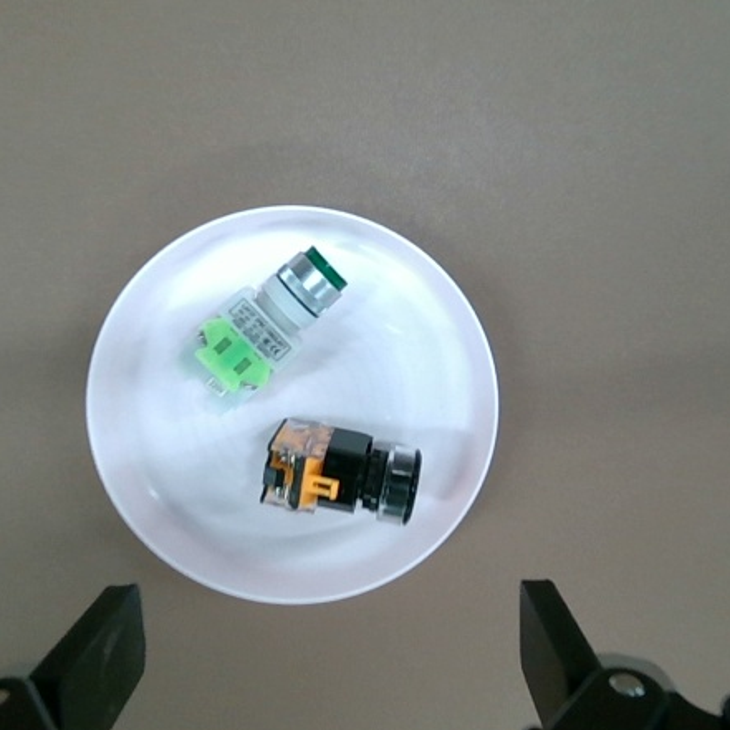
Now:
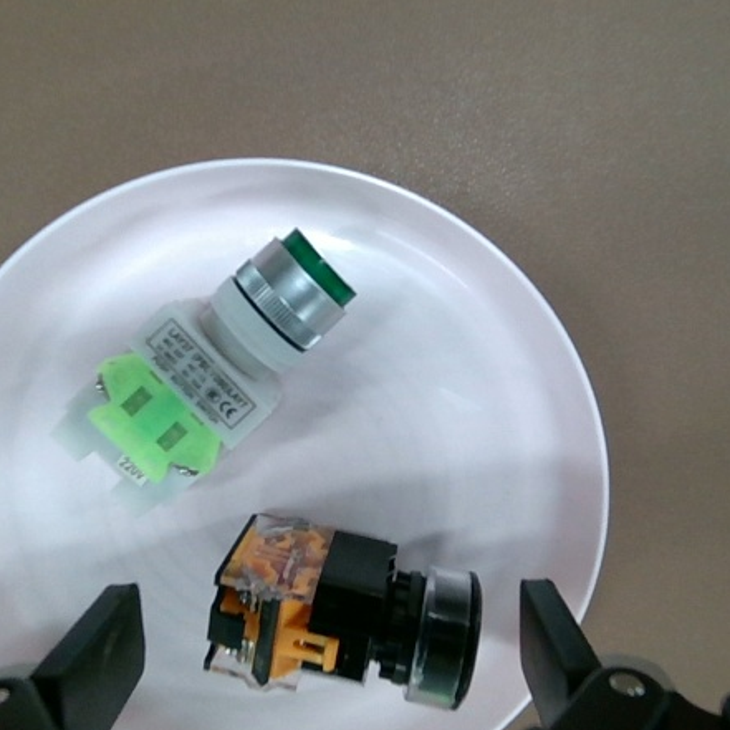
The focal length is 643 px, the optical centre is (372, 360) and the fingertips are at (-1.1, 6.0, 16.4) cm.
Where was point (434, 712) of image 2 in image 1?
[392, 529]
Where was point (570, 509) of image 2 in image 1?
[476, 414]
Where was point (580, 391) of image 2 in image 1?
[481, 345]
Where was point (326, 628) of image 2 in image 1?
[332, 474]
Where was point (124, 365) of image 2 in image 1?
[216, 324]
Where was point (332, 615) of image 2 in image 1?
[334, 468]
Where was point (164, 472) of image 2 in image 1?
[237, 387]
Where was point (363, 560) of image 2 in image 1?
[352, 441]
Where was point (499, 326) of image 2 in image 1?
[434, 304]
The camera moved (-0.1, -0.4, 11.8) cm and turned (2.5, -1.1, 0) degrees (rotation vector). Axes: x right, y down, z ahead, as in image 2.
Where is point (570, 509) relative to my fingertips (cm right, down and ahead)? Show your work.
In image 1: (476, 414)
Lens distortion: small
Corrected for the turn = (476, 414) rotated by (-2.5, 1.1, 0) degrees = (489, 443)
Parallax in x = 489 - 570 = -81 px
Pixels from centre = 489 - 372 = 117 px
Depth = (focal length * move right - pixels from centre * move ahead) / parallax = (643 * (-0.1) - 117 * 11.8) / (-81) = (-64.3 - 1380.6) / (-81) = -1444.9 / (-81) = 17.8 cm
Right of the camera = (x - centre x) * depth / focal length = (570 - 372) * 17.8 / 643 = 5.5 cm
Down from the camera = (y - centre y) * depth / focal length = (509 - 360) * 17.8 / 643 = 4.1 cm
Offset = (right, down, depth) - fingertips = (5.5, 4.1, 17.8) - (-1.1, 6.0, 16.4) = (6.6, -1.9, 1.4) cm
Would the fingertips close on that exact spot? no
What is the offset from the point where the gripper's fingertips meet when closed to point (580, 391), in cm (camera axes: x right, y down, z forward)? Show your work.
In image 1: (481, 345)
Lens distortion: small
Corrected for the turn = (481, 345) rotated by (-2.5, 1.1, 0) degrees = (494, 373)
Parallax in x = 494 - 580 = -86 px
Pixels from centre = 494 - 372 = 122 px
Depth = (focal length * move right - pixels from centre * move ahead) / parallax = (643 * (-0.1) - 122 * 11.8) / (-86) = (-64.3 - 1439.6) / (-86) = -1503.9 / (-86) = 17.5 cm
Right of the camera = (x - centre x) * depth / focal length = (580 - 372) * 17.5 / 643 = 5.7 cm
Down from the camera = (y - centre y) * depth / focal length = (391 - 360) * 17.5 / 643 = 0.8 cm
Offset = (right, down, depth) - fingertips = (5.7, 0.8, 17.5) - (-1.1, 6.0, 16.4) = (6.8, -5.2, 1.1) cm
Would the fingertips close on that exact spot? no
